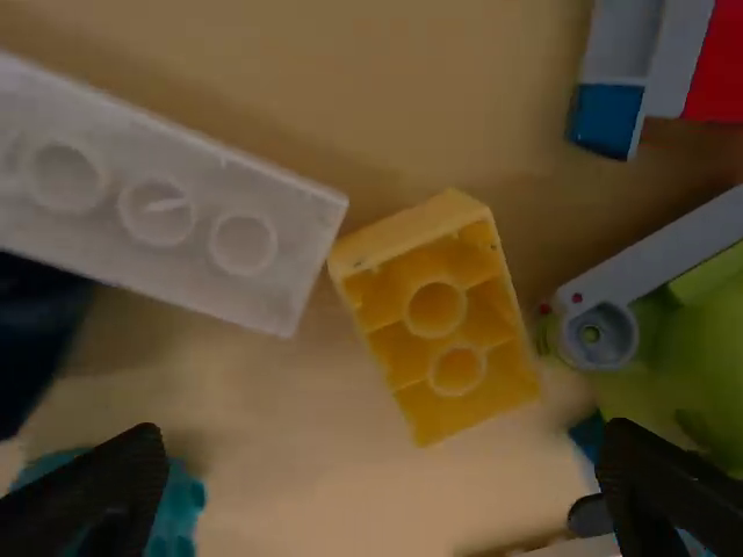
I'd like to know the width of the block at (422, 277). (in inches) Around 1.3 in.
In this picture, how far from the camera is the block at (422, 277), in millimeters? Around 91 mm.
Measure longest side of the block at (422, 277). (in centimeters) Around 5.1 cm.
